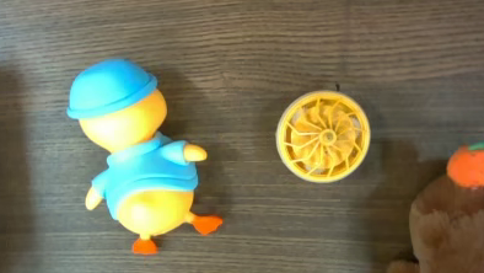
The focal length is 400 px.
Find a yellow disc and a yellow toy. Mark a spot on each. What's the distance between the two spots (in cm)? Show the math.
Yellow disc: pixel (323, 124), depth ≈ 22.2 cm
Yellow toy: pixel (146, 186), depth ≈ 21.5 cm
Gap across the image ≈ 10.3 cm
Depth gap = 22.2 - 21.5 = 0.7 cm
Straight-line distance = sqrt(gap across the image^2 + depth gap^2) = sqrt(10.3^2 + 0.7^2) = 10.3 cm
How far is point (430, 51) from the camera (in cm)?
23.5
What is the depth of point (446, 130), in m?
0.24
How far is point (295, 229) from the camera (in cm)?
25.7
